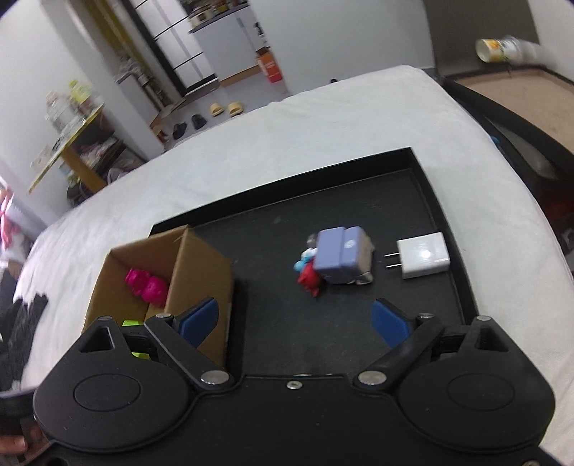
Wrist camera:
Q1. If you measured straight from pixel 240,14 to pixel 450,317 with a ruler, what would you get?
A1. Straight line: 2744 mm.

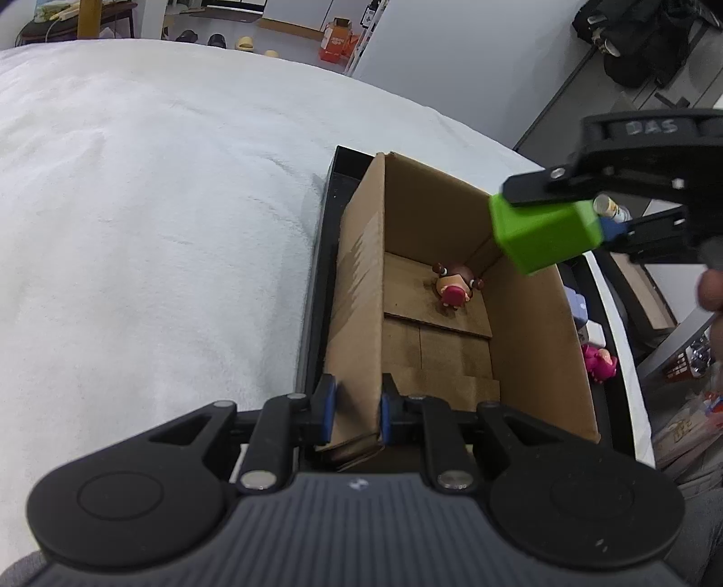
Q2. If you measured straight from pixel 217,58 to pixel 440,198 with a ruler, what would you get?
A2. Straight line: 519 mm.

